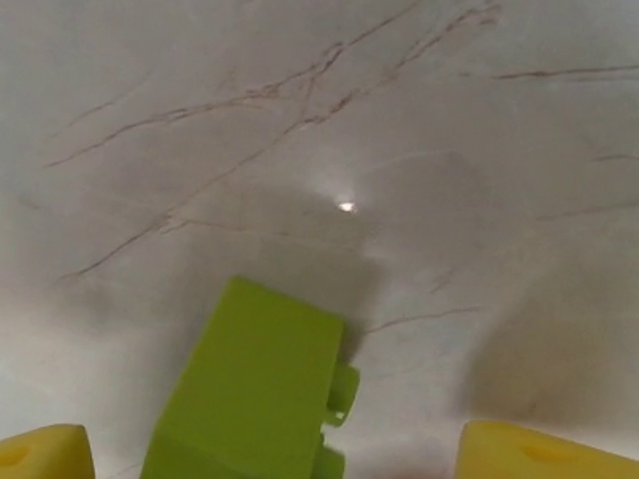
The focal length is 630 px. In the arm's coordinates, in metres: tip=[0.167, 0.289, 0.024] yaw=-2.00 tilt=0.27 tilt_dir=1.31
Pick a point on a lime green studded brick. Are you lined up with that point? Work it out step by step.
Lime green studded brick: pixel (240, 470)
Spot straight below the gripper: (272, 454)
Offset right in the picture ~ 0.001 m
Offset up in the picture ~ 0.017 m (as if seen from straight overhead; perspective puts the point's pixel below the landing spot)
Picture right, in the arm's axes = (cos(yaw), sin(yaw)) = (cos(-2.00), sin(-2.00)) = (-0.416, -0.909)
Picture up, in the arm's axes = (-sin(yaw), cos(yaw)) = (0.909, -0.416)
Move = offset right * picture right + offset up * picture up = 0.001 * (-0.416, -0.909) + 0.017 * (0.909, -0.416) = (0.015, -0.008) m
Target = tip + move = (0.167, 0.289) + (0.015, -0.008) = (0.182, 0.281) m
Length of the move = sqrt(0.015**2 + (-0.008)**2) = 0.017 m
Lined up (within 0.02 m)? 0.017 < 0.02, so yes
